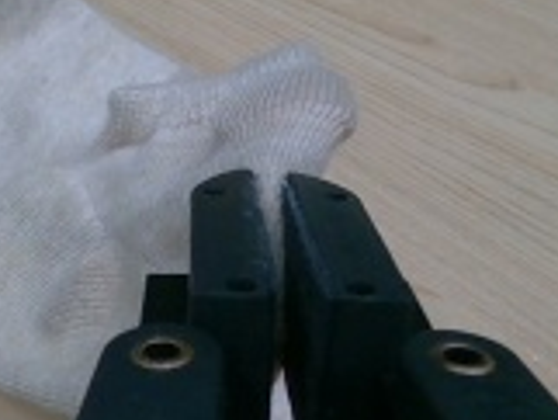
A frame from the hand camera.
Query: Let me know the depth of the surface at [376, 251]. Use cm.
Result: approx. 8.5 centimetres
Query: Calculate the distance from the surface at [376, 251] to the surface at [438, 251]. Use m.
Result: approx. 0.131 metres
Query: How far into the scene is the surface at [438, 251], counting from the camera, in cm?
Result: approx. 21.2 centimetres
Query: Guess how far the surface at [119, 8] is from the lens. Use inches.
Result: approx. 10.2 inches
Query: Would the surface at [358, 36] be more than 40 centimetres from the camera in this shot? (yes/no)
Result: no
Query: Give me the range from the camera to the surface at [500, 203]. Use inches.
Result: approx. 9.0 inches
